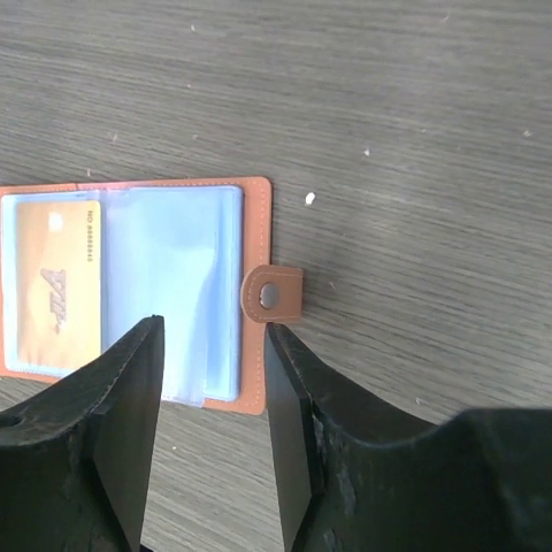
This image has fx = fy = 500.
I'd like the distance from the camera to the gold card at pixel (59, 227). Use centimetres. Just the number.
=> 25.2
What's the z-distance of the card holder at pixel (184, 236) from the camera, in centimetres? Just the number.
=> 22.6
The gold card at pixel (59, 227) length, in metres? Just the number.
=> 0.085
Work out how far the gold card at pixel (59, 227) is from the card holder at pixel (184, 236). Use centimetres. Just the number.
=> 7.1
